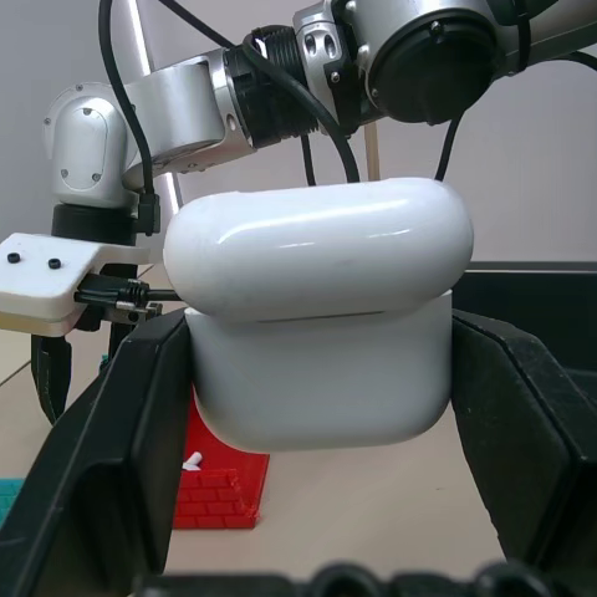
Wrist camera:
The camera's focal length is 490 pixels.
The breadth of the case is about 4.8 centimeters.
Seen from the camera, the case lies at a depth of 8.8 centimeters.
